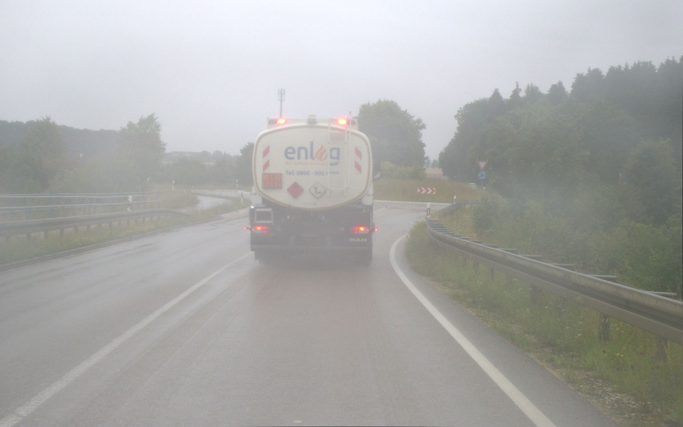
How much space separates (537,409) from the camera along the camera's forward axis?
8550 millimetres

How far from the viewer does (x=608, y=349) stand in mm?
11501

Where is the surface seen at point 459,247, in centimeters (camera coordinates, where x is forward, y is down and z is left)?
(2367, 74, -234)

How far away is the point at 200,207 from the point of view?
24.0 metres

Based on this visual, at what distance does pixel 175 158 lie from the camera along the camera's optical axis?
77.9ft

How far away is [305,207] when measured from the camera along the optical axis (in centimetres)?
2405

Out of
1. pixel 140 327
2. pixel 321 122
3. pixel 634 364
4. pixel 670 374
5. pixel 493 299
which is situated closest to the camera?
pixel 670 374

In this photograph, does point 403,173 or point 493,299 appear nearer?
point 493,299

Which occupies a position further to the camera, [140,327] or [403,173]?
[403,173]

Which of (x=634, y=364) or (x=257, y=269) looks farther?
(x=257, y=269)

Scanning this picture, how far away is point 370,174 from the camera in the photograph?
24.0m

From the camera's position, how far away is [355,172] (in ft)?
78.7

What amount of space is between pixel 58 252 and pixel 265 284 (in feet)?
20.8

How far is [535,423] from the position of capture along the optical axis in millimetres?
8122

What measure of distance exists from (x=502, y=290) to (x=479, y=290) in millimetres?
2323

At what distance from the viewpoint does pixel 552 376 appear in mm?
10165

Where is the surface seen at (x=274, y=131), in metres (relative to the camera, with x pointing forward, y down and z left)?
(24.14, -1.52, 1.29)

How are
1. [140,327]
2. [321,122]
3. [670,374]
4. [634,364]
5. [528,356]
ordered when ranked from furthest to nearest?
1. [321,122]
2. [140,327]
3. [528,356]
4. [634,364]
5. [670,374]

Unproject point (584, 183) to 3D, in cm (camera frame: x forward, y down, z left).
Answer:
(4621, -98, -930)

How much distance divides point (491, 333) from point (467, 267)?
426 inches

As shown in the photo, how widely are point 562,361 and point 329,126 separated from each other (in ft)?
44.3

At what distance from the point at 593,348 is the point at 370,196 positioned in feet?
40.5

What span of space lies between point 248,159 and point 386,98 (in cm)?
295
